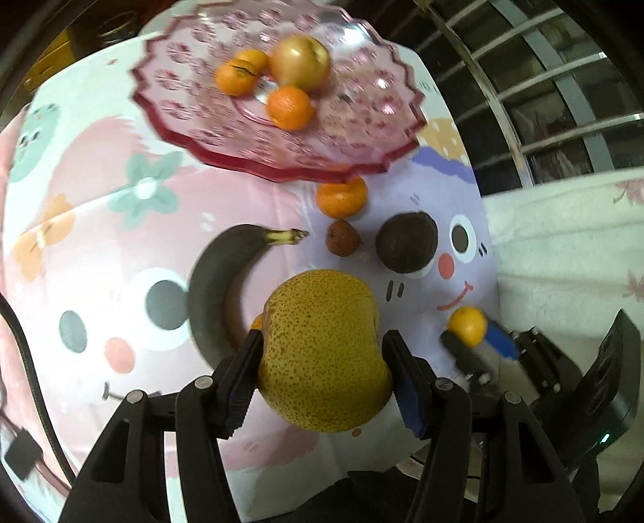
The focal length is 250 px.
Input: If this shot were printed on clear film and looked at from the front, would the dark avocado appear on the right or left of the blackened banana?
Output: Right.
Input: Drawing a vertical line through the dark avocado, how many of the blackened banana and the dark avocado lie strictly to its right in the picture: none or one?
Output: None.
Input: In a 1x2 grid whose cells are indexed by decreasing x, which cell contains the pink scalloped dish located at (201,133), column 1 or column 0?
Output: Column 1.
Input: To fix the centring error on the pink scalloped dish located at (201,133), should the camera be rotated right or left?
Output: Left.
